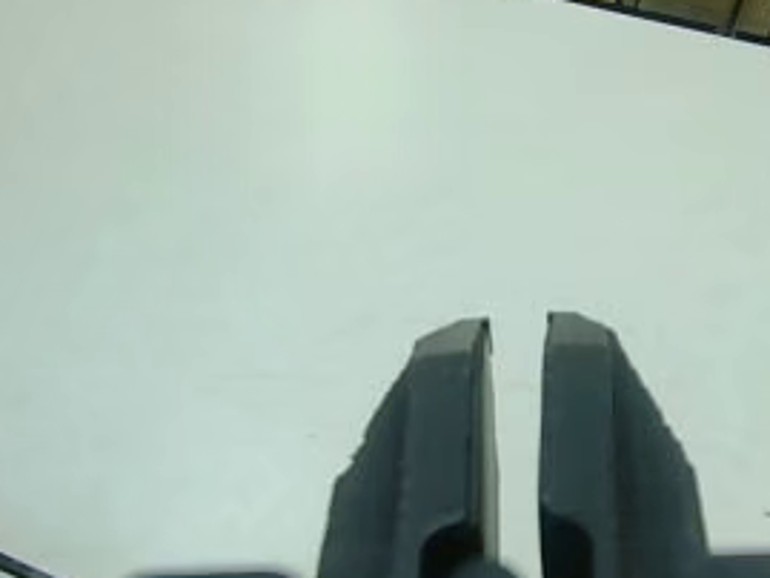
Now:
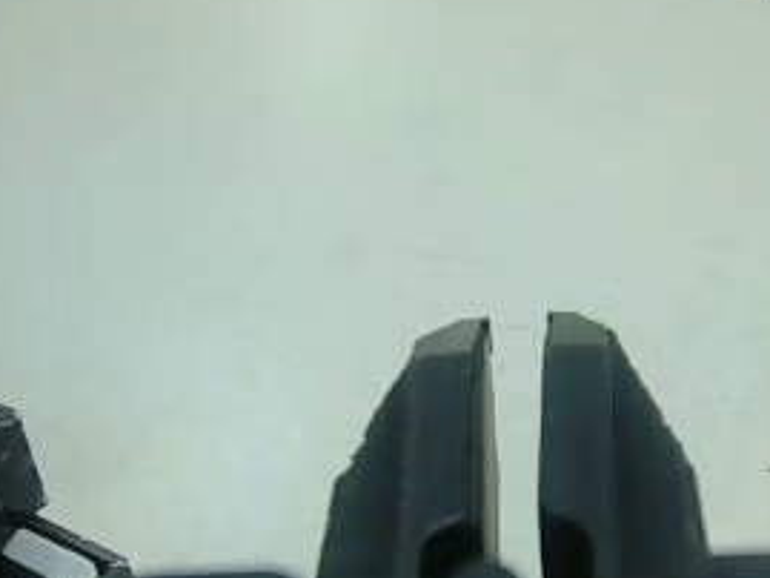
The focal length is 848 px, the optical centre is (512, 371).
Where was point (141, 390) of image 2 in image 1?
[165, 462]
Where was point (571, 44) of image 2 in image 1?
[567, 110]
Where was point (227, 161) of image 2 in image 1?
[243, 241]
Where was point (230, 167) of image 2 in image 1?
[246, 246]
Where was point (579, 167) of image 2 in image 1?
[577, 228]
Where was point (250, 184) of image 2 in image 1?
[265, 262]
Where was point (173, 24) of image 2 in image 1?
[192, 114]
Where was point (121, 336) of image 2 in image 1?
[146, 411]
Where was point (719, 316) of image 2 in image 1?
[715, 365]
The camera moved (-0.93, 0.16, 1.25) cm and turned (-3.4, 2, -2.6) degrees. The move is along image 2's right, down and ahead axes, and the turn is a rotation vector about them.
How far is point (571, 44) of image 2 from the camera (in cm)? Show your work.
Same point in image 1: (567, 110)
Lens distortion: small
Without the rotation = (567, 110) rotated by (3.4, -2, 2.6) degrees = (551, 57)
Parallax in x = 551 − 571 = -20 px
Pixels from centre = 551 − 512 = 39 px
Depth = (focal length × move right − pixels from centre × move ahead) ÷ parallax = (848 × (-0.93) − 39 × 1.25) ÷ (-20) = (-788.64 − 48.75) ÷ (-20) = -837.39 ÷ (-20) = 41.9 cm
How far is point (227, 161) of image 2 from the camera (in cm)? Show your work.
Same point in image 1: (243, 241)
Lens distortion: small
Without the rotation = (243, 241) rotated by (3.4, -2, 2.6) degrees = (214, 174)
Parallax in x = 214 − 227 = -13 px
Pixels from centre = 214 − 512 = -298 px
Depth = (focal length × move right − pixels from centre × move ahead) ÷ parallax = (848 × (-0.93) − (-298) × 1.25) ÷ (-13) = (-788.64 − (-372.5)) ÷ (-13) = -416.14 ÷ (-13) = 32.0 cm
